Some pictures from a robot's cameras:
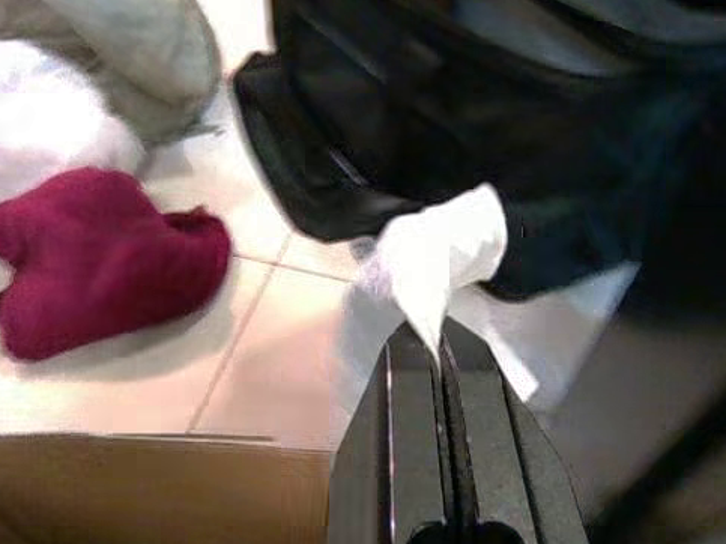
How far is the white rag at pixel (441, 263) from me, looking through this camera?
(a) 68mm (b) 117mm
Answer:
b
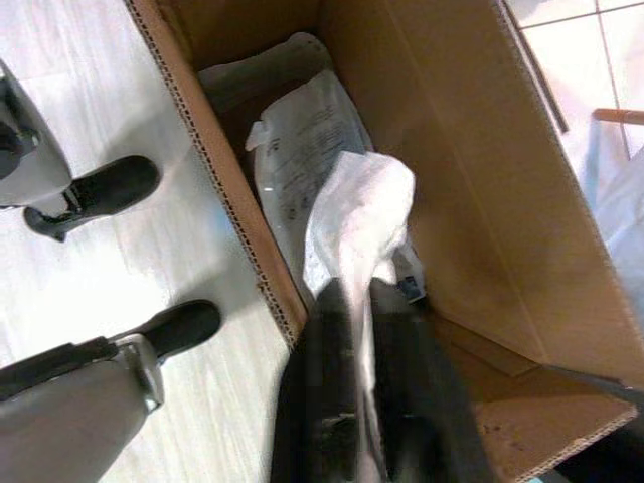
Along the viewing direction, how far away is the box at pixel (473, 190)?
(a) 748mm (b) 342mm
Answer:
b
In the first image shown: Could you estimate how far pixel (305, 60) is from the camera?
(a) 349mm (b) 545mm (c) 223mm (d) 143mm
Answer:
b
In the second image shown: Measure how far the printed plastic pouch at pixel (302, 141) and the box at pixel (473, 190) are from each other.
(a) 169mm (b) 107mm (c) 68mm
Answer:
a
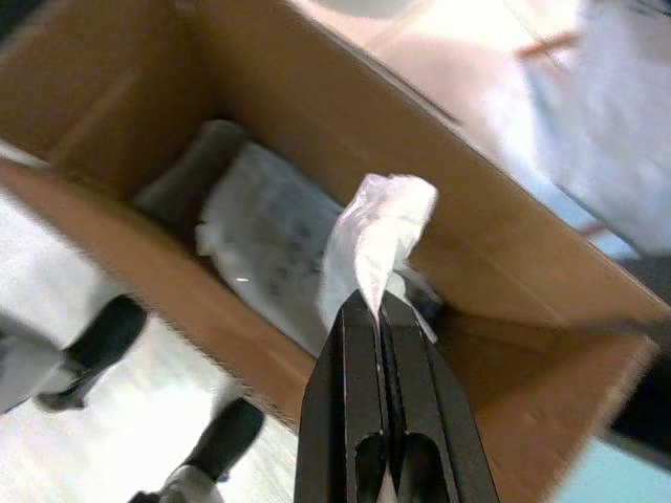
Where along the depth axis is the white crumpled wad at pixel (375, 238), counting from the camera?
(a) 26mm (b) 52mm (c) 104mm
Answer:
c
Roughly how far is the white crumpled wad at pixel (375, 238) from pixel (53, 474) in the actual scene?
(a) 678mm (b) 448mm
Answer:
a
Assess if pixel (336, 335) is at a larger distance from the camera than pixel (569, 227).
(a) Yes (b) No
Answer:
b
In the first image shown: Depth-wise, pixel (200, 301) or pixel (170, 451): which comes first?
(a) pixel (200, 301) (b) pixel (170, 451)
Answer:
b
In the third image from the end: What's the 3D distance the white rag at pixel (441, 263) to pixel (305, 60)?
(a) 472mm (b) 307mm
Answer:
a
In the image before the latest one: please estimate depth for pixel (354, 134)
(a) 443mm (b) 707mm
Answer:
a
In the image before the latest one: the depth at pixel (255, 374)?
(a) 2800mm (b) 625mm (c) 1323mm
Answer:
b
